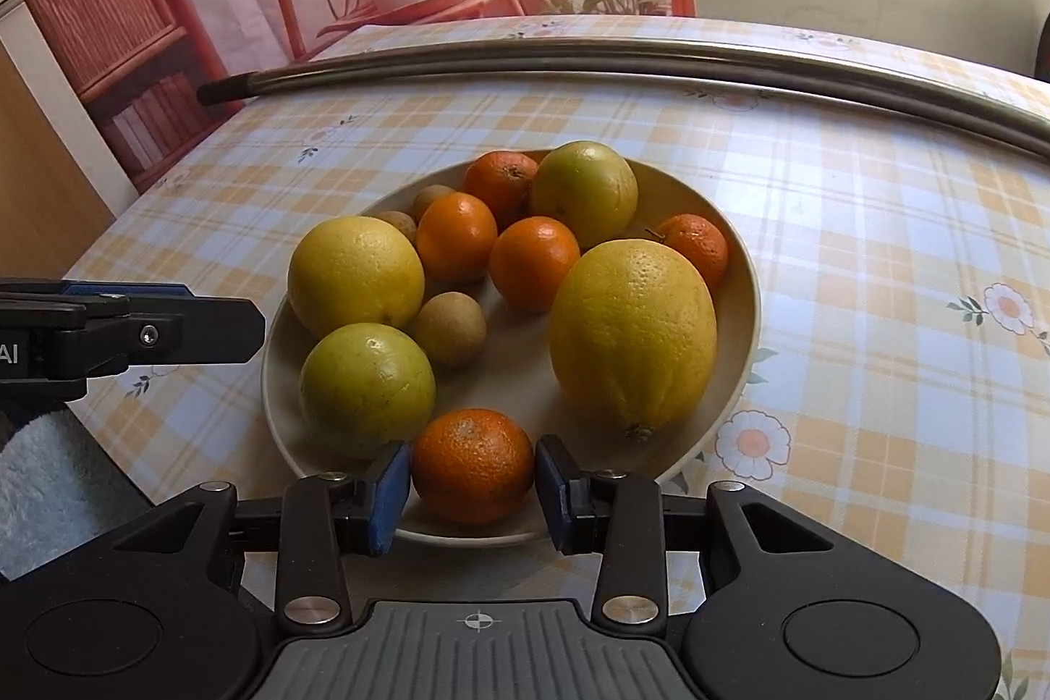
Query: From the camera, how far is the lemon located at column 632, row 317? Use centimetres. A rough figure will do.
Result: 14
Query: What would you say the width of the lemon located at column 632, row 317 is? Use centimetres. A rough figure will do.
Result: 5
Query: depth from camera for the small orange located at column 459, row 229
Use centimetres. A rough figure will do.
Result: 22
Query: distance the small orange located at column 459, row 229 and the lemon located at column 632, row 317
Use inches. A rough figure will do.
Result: 4
